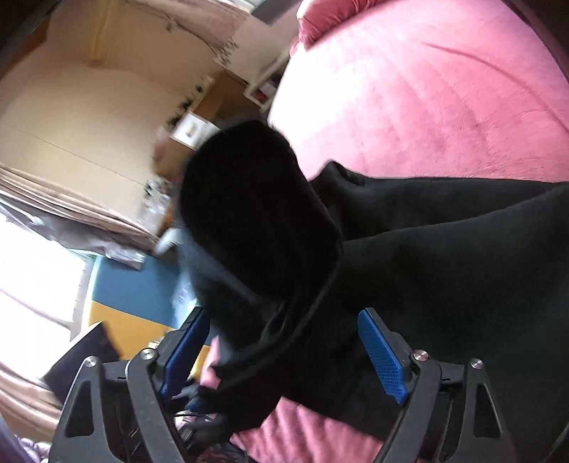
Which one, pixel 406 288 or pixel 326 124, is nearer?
pixel 406 288

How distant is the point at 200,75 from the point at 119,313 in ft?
6.804

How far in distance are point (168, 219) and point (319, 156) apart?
3.390 feet

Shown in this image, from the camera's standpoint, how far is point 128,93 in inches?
52.55

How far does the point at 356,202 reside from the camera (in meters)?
0.185

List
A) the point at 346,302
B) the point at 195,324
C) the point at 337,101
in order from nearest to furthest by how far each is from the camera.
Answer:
the point at 195,324
the point at 346,302
the point at 337,101

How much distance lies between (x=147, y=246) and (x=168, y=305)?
0.388 meters

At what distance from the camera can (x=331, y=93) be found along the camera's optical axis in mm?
310

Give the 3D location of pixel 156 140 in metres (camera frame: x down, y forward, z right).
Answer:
(-0.953, 1.541, -1.101)

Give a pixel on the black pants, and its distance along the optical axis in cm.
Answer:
(444, 267), 11.2 cm

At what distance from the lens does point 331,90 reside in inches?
12.43

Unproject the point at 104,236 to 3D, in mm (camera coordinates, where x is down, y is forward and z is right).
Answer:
(-71, 1009, -1071)

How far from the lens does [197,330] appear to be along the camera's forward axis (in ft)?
0.318

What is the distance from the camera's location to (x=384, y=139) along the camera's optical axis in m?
0.189

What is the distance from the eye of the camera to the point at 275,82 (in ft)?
4.353

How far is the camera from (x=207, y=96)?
150.7 centimetres

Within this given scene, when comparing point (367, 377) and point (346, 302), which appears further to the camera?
point (346, 302)

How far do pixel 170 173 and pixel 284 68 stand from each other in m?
1.198
